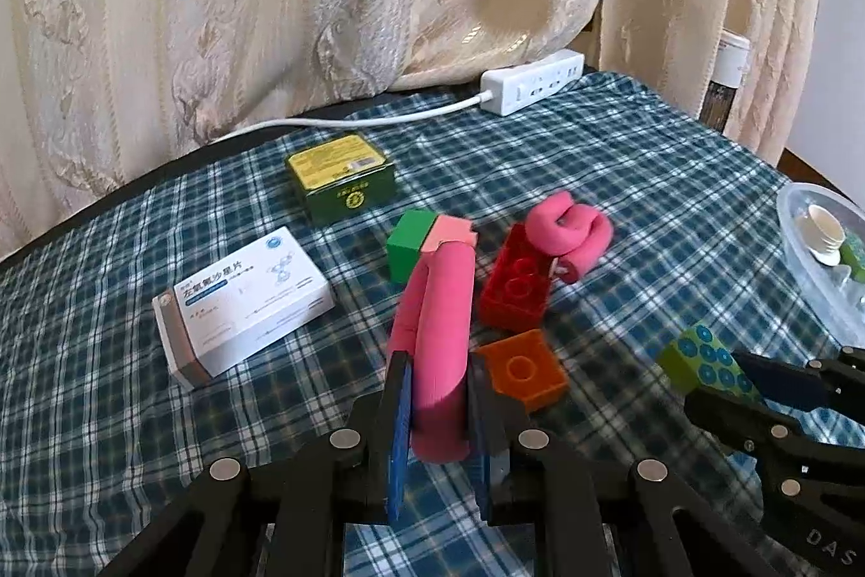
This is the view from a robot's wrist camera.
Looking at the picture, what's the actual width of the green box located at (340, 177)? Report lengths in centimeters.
6.8 cm, roughly.
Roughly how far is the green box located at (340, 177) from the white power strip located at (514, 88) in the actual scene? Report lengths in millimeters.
My estimate is 227 mm.
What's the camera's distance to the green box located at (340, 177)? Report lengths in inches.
10.0 in, roughly.
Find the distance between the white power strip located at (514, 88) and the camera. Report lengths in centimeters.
37.6 cm, roughly.
